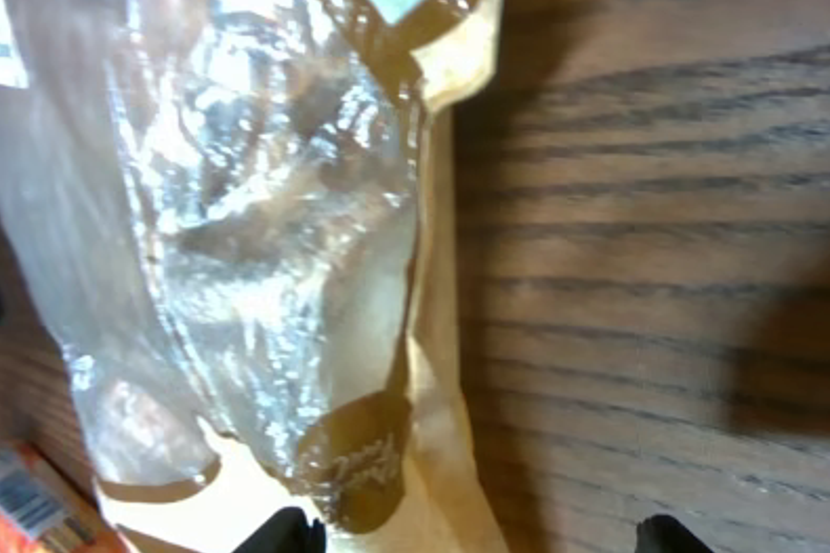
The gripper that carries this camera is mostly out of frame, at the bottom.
For the jaws to reach the bag located at (249, 196), they need to travel 3.3 centimetres to the left, 4.5 centimetres up and 1.7 centimetres forward.
The approach-axis offset between the TCP and the orange box located at (38, 541) is 9.7 centimetres.
The off-center distance of the orange box located at (38, 541) from the gripper centerline is 15.2 centimetres to the left.
